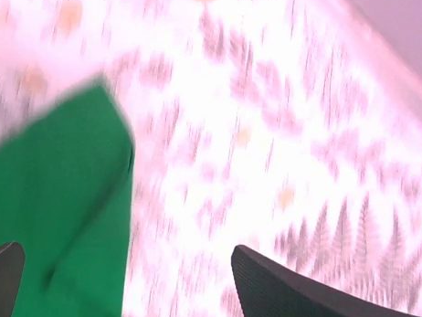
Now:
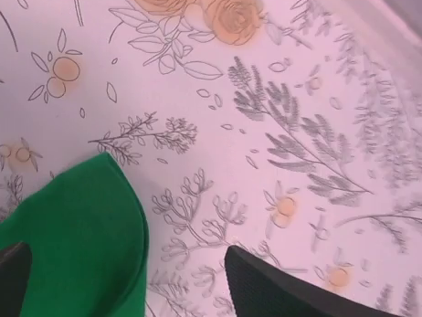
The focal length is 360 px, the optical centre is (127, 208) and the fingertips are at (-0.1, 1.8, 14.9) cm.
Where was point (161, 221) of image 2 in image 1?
[145, 140]
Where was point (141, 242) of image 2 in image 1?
[127, 158]
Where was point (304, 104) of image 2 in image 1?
[257, 52]
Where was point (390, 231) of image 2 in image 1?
[326, 161]
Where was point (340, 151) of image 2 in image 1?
[285, 92]
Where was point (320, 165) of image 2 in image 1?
[270, 103]
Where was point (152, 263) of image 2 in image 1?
[136, 176]
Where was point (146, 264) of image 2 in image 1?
[132, 176]
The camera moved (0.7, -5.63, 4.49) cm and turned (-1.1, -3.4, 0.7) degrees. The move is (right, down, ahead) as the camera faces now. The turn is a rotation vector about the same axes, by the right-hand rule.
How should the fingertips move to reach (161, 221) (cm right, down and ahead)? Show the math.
In image 1: (145, 140)
Lens distortion: small
Corrected for the turn = (145, 140) rotated by (1.1, 3.4, -0.7) degrees = (166, 132)
Disparity in y = 132 - 221 = -89 px
Pixels from centre = 132 - 208 = -76 px
Depth = (focal length * move down - pixels from centre * move ahead) / disparity = (360 * (-5.63) - (-76) * 4.49) / (-89) = (-2026.8 - (-341.24)) / (-89) = -1685.56 / (-89) = 18.9 cm
Right of the camera = (x - centre x) * depth / focal length = (161 - 127) * 18.9 / 360 = 1.8 cm
Down from the camera = (y - centre y) * depth / focal length = (221 - 208) * 18.9 / 360 = 0.7 cm
Offset = (right, down, depth) - fingertips = (1.8, 0.7, 18.9) - (-0.1, 1.8, 14.9) = (1.9, -1.1, 4.0) cm
Between the fingers? no
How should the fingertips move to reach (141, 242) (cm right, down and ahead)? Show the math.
In image 1: (127, 158)
Lens distortion: small
Corrected for the turn = (127, 158) rotated by (1.1, 3.4, -0.7) degrees = (148, 151)
Disparity in y = 151 - 242 = -91 px
Pixels from centre = 151 - 208 = -57 px
Depth = (focal length * move down - pixels from centre * move ahead) / disparity = (360 * (-5.63) - (-57) * 4.49) / (-91) = (-2026.8 - (-255.93)) / (-91) = -1770.87 / (-91) = 19.5 cm
Right of the camera = (x - centre x) * depth / focal length = (141 - 127) * 19.5 / 360 = 0.8 cm
Down from the camera = (y - centre y) * depth / focal length = (242 - 208) * 19.5 / 360 = 1.8 cm
Offset = (right, down, depth) - fingertips = (0.8, 1.8, 19.5) - (-0.1, 1.8, 14.9) = (0.9, 0.0, 4.6) cm
Between the fingers? no
